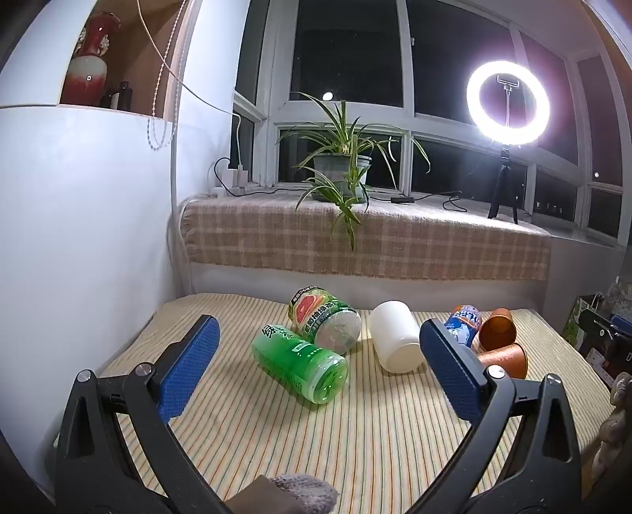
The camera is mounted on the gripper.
[request] Distance from the striped table at x=356, y=435 to the grapefruit-label cup at x=326, y=318?
A) 11.0 cm
B) 22.6 cm
C) 15.7 cm
[reply] C
[request] Is it the case that the blue cup at x=462, y=322 is closer to the camera than the striped table at x=356, y=435?
A) Yes
B) No
[reply] B
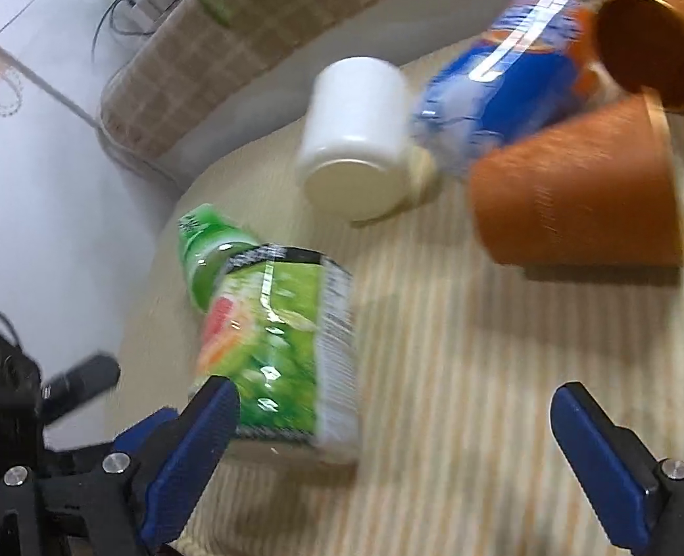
[request] Distance from the striped cloth at x=619, y=368 to the grapefruit green-tea labelled cup at x=283, y=348?
A) 22.9 cm
B) 14.0 cm
[reply] B
[request] Is it the case that the blue cup at x=504, y=81 is closer to the camera than the white cup at x=359, y=144?
A) No
B) Yes
[reply] B
